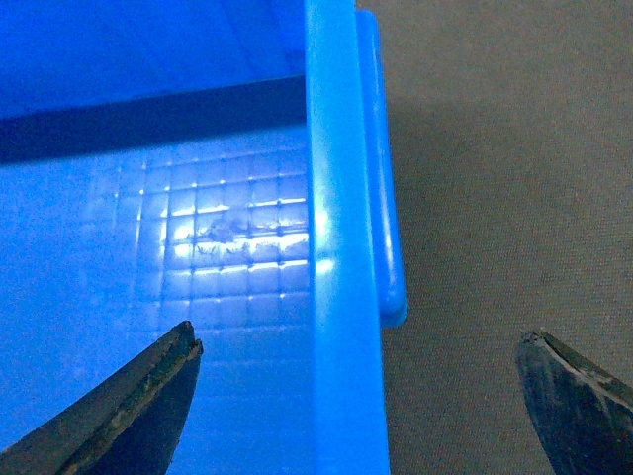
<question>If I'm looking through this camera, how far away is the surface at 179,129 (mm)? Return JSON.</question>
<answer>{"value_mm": 313}</answer>
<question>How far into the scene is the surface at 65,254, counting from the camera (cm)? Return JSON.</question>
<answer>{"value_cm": 29.1}</answer>
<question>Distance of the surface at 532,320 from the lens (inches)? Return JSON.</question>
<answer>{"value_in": 9.7}</answer>
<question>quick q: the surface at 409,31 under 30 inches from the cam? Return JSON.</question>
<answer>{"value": true}</answer>
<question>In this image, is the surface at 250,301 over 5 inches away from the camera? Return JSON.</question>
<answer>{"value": true}</answer>
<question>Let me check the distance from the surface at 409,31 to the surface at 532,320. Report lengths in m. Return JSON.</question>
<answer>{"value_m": 0.261}</answer>
